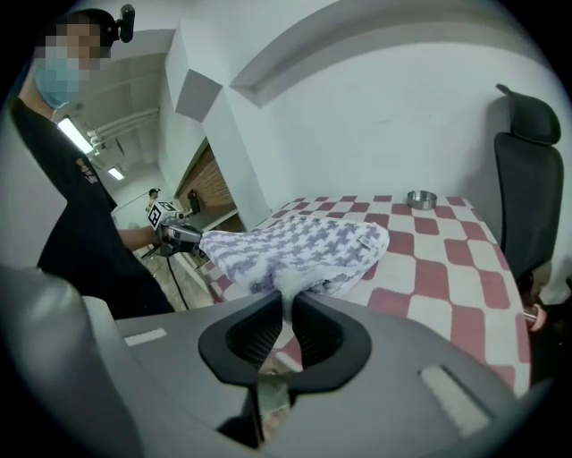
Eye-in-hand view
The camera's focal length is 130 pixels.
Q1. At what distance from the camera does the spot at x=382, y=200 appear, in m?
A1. approx. 0.444 m

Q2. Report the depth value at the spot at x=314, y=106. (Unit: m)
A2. approx. 0.475 m

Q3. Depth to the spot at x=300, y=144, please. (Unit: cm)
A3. approx. 62.2 cm

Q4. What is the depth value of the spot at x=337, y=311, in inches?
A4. approx. 2.7 in

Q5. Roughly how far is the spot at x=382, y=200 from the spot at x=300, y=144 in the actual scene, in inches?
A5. approx. 18.4 in

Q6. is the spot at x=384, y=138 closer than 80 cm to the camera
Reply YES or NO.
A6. YES

